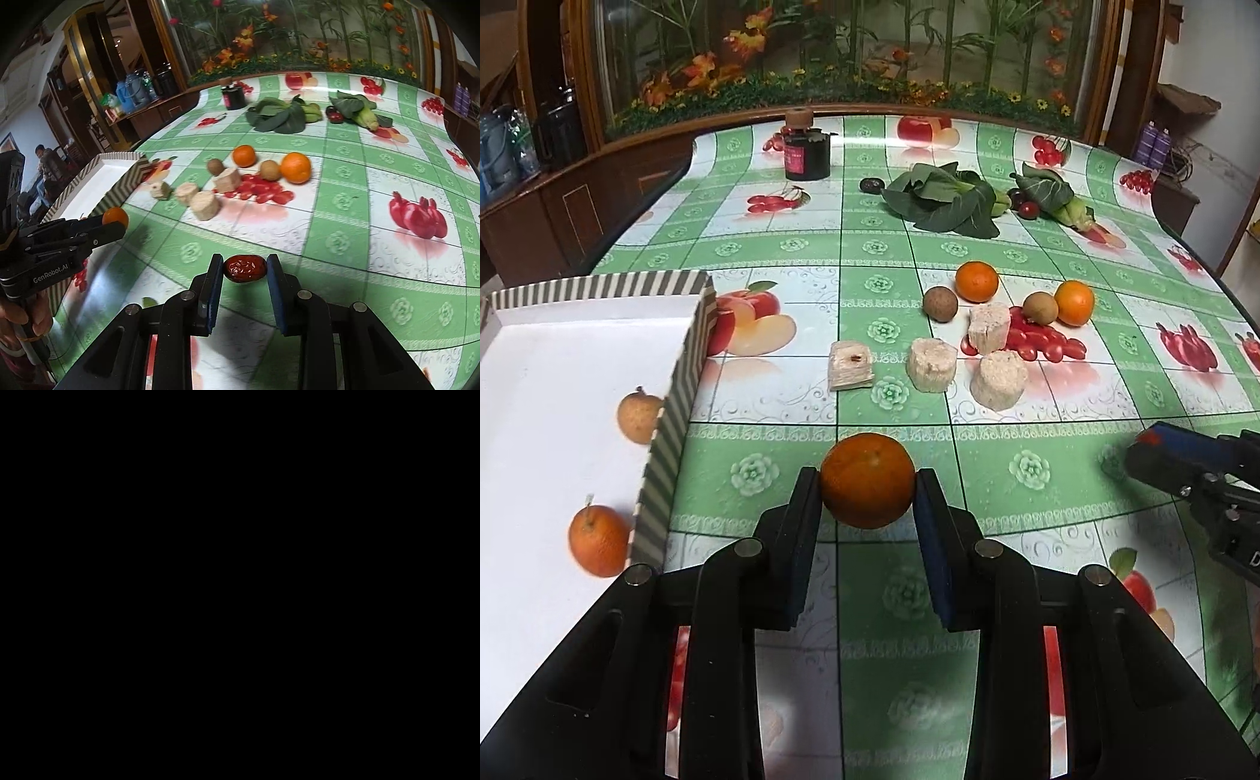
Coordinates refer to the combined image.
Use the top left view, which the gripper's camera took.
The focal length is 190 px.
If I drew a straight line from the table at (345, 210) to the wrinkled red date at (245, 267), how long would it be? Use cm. 11.5 cm.
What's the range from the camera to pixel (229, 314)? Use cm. 12.3 cm.
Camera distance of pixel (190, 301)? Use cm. 7.4 cm.
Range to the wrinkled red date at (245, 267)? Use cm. 11.1 cm.
